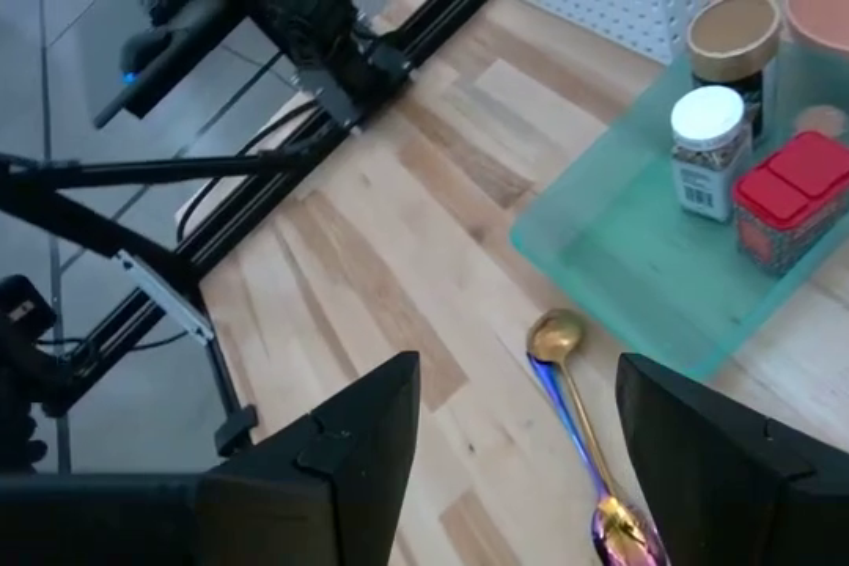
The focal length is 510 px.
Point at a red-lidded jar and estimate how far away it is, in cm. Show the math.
Pixel: (794, 191)
Edges: (760, 164), (827, 230)
Apparent size = sqrt((827 - 760)^2 + (230 - 164)^2) = 94 px
True size: about 6.3 cm
Distance = focal length * true size / apparent size = 510 * 6.3 / 94 = 34.2 cm
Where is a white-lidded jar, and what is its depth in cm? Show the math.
Pixel: (711, 154)
Edges: (672, 155), (750, 152)
Apparent size = sqrt((750 - 672)^2 + (155 - 152)^2) = 78 px
True size: about 5.4 cm
Distance = focal length * true size / apparent size = 510 * 5.4 / 78 = 35.3 cm
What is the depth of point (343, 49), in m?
0.635
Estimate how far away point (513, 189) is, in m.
0.533
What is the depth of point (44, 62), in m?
3.959
